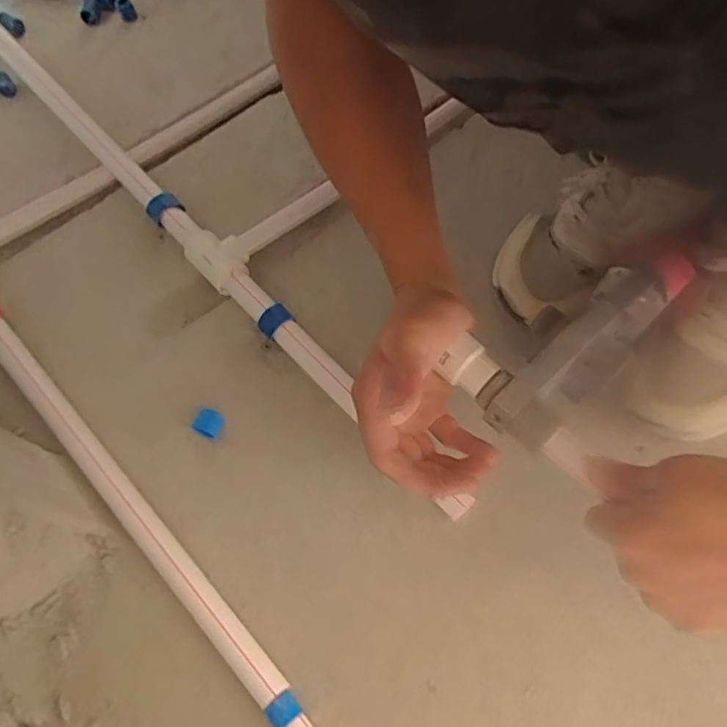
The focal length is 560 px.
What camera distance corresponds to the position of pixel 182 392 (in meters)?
0.532

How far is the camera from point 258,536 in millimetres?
471

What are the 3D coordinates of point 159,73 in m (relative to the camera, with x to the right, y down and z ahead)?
(-0.240, -0.340, 0.730)

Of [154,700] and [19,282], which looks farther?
[19,282]

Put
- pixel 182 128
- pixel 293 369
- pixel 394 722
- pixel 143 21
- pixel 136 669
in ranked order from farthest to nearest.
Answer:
pixel 143 21 → pixel 182 128 → pixel 293 369 → pixel 136 669 → pixel 394 722

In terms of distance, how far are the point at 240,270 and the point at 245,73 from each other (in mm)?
303

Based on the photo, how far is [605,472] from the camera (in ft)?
1.074

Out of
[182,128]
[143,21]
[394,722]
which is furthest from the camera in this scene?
[143,21]

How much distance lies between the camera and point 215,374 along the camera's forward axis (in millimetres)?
542

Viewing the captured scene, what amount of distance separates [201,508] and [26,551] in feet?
0.426

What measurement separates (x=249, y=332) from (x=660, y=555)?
409 mm

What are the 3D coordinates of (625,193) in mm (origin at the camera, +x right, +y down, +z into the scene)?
(221, -140, 476)

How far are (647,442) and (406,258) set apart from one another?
0.268 metres

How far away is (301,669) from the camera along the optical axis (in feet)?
1.339

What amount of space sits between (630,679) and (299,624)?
0.849ft

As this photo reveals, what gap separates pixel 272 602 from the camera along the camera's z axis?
1.439 feet

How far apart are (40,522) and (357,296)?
331mm

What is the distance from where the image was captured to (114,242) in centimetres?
62.6

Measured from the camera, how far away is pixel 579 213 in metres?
0.502

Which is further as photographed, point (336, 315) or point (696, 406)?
point (336, 315)

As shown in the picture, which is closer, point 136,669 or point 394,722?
point 394,722

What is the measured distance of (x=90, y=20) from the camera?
771mm

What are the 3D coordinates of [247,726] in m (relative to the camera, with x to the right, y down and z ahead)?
(-0.088, 0.276, 0.402)
